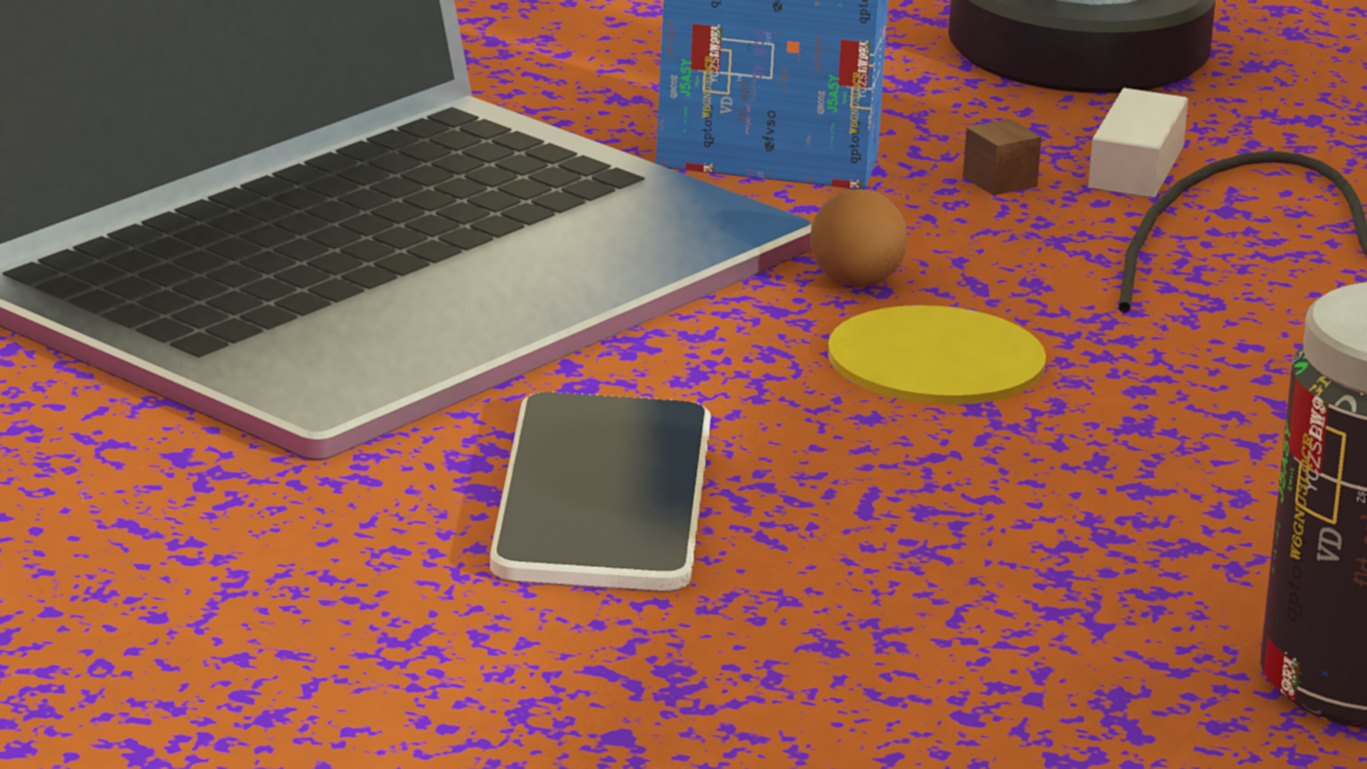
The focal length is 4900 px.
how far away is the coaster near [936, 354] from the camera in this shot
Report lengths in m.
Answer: About 1.94 m.
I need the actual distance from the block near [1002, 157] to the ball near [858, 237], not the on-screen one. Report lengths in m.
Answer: About 0.14 m.
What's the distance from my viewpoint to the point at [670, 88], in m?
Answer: About 2.10 m.
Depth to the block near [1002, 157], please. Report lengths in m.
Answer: About 2.10 m.
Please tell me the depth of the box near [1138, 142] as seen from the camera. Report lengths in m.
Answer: About 2.10 m.
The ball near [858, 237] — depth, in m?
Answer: About 1.98 m.
